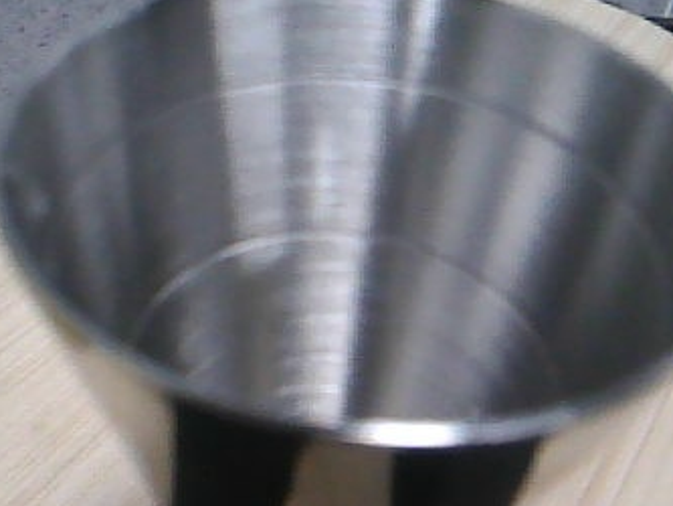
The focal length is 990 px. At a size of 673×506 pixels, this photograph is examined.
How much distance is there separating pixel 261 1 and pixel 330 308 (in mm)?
36

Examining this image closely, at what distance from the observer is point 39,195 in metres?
0.073

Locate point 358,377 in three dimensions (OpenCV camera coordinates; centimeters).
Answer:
(0.3, 1.5, 11.7)

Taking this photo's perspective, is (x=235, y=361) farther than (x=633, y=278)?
Yes

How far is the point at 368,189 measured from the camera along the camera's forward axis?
10.7cm

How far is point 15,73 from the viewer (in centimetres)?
30.2

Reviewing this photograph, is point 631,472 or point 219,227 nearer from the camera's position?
point 219,227

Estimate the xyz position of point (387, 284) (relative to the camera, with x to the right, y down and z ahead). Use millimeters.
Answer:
(6, 4, 112)

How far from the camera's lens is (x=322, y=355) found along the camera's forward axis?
0.116 m

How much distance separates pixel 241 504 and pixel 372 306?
5.2 centimetres

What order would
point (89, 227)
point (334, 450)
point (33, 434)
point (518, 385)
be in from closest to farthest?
point (334, 450)
point (89, 227)
point (518, 385)
point (33, 434)

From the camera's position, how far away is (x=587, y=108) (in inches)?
3.73

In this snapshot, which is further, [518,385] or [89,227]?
[518,385]

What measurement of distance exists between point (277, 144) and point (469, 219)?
22mm

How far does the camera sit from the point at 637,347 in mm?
84

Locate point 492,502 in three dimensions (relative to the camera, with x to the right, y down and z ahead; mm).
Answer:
(10, 15, 62)

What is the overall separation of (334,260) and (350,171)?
0.035 feet

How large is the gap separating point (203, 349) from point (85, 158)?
3.3 cm

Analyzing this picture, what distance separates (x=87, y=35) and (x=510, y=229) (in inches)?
1.84

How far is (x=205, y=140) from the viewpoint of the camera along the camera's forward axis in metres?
0.098

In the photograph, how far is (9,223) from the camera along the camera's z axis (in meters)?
0.064

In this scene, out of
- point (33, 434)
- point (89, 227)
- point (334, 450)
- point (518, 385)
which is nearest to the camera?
point (334, 450)

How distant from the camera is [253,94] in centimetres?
10.0
